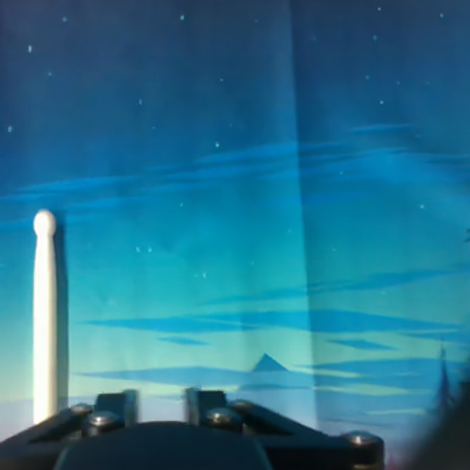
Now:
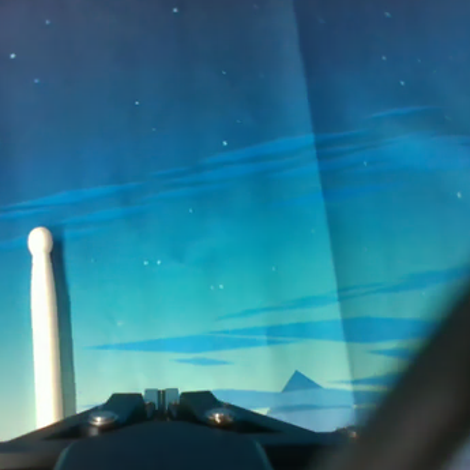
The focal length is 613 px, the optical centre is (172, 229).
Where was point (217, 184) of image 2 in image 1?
[207, 183]
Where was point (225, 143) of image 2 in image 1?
[217, 146]
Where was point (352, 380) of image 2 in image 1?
[313, 365]
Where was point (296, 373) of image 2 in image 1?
[265, 356]
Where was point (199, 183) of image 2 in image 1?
[191, 180]
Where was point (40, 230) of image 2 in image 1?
[45, 214]
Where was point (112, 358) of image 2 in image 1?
[103, 333]
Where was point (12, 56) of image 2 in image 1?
[29, 49]
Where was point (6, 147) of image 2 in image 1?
[18, 136]
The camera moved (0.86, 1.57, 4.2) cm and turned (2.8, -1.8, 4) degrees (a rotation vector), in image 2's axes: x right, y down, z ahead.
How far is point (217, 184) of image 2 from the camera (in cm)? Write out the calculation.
In image 1: (207, 183)
Lens distortion: small
With the camera's turn undone = (207, 183) rotated by (-2.8, 1.8, -4) degrees = (224, 210)
Parallax in y = 210 - 184 = 26 px
Pixels from centre = 210 - 229 = -19 px
Depth = (focal length * move down - pixels from centre * move ahead) / parallax = (613 * 1.57 - (-19) * 4.2) / 26 = (962.41 - (-79.8)) / 26 = 1042.21 / 26 = 40.1 cm
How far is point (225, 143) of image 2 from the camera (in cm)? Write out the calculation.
In image 1: (217, 146)
Lens distortion: small
With the camera's turn undone = (217, 146) rotated by (-2.8, 1.8, -4) degrees = (231, 173)
Parallax in y = 173 - 143 = 30 px
Pixels from centre = 173 - 229 = -56 px
Depth = (focal length * move down - pixels from centre * move ahead) / parallax = (613 * 1.57 - (-56) * 4.2) / 30 = (962.41 - (-235.2)) / 30 = 1197.61 / 30 = 39.9 cm
